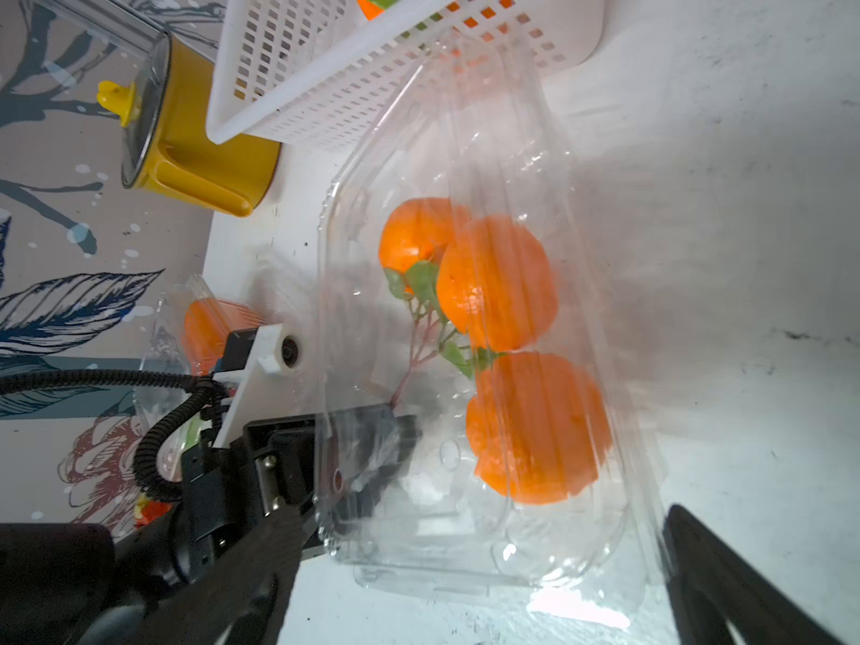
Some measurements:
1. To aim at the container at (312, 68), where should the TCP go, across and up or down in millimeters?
97 millimetres left; 115 millimetres up.
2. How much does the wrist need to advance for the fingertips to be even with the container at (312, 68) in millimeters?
178 millimetres.
